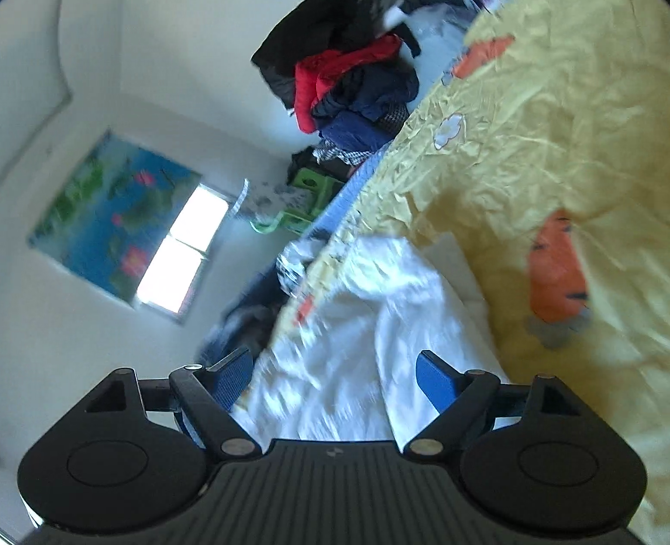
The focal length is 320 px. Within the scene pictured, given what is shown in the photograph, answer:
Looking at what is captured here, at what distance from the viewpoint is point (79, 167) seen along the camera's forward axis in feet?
6.400

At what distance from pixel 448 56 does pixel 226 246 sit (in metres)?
1.966

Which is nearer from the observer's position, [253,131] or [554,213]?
[554,213]

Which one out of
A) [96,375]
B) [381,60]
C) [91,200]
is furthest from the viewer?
[91,200]

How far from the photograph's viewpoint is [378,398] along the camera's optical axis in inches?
8.11

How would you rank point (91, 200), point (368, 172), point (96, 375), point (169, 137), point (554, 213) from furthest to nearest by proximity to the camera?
point (169, 137)
point (91, 200)
point (96, 375)
point (368, 172)
point (554, 213)

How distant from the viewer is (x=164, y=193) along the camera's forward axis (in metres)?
2.246

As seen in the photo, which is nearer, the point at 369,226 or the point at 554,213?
the point at 554,213

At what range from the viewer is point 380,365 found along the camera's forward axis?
0.227m

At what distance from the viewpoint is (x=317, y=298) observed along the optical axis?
0.605 metres

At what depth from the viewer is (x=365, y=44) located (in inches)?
46.72

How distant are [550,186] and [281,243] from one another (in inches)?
94.82

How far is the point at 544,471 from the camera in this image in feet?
0.138

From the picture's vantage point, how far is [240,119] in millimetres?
2432

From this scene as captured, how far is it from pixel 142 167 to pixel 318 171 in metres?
1.482

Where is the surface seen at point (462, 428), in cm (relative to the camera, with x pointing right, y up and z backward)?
(2.9, -3.5, -6.2)

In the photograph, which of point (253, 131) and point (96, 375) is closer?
point (96, 375)

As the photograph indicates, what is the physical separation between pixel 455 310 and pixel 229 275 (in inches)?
89.58

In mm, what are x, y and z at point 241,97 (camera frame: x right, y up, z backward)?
(-738, 1392, -2208)

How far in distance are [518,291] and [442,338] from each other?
0.063 meters

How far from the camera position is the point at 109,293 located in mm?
1873

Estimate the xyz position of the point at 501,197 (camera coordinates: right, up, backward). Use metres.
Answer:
(0.143, 0.065, -0.243)

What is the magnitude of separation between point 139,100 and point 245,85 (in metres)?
1.246
